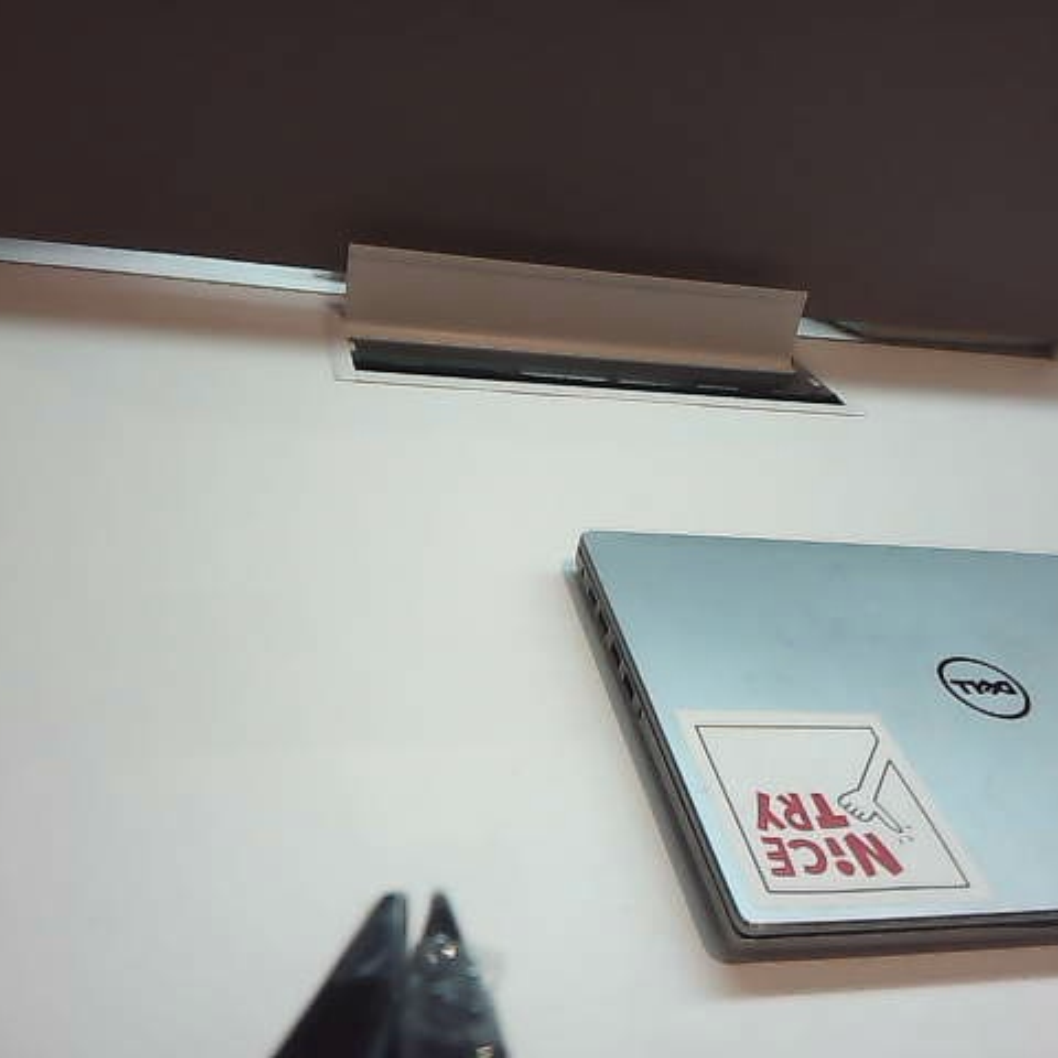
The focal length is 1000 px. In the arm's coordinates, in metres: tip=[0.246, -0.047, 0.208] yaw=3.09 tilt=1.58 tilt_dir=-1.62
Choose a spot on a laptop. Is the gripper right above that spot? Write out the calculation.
Laptop: pixel (891, 730)
Spot straight below the gripper: below the image
Error right in the image ≈ 0.186 m
Error up in the image ≈ 0.258 m
Image right, in the arm's axes = (cos(yaw), sin(yaw)) = (cos(3.09), sin(3.09)) = (-0.999, 0.052)
Image up, in the arm's axes = (-sin(yaw), cos(yaw)) = (-0.052, -0.999)
Move = error right × image right + error up × image up = 0.186 × (-0.999, 0.052) + 0.258 × (-0.052, -0.999) = (-0.199, -0.248) m
Target = tip + move = (0.246, -0.047) + (-0.199, -0.248) = (0.047, -0.295) m
Length of the move = √((-0.199)² + (-0.248)²) = 0.318 m
Lined up (within 0.02 m)? 0.318 ≥ 0.02, so no
